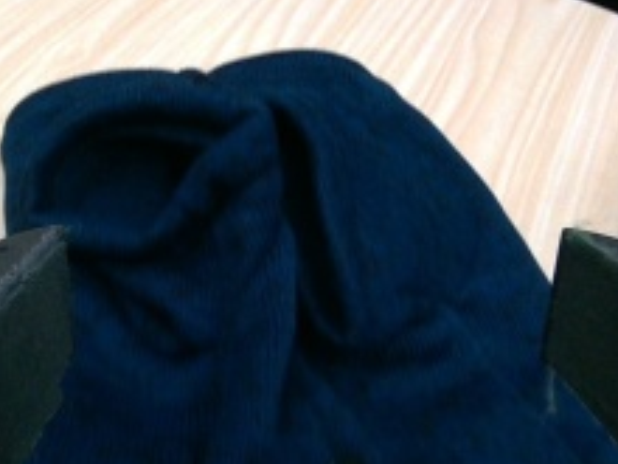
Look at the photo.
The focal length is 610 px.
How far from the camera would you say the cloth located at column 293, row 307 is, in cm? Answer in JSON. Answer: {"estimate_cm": 19.7}
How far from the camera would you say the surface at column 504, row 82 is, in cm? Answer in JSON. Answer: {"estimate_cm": 31.0}
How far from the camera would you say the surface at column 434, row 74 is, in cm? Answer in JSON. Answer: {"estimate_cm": 30.6}
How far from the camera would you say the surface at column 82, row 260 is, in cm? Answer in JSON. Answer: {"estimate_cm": 20.0}
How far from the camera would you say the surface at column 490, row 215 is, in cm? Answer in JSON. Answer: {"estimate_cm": 24.2}
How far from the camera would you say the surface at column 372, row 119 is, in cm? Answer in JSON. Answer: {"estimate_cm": 25.7}
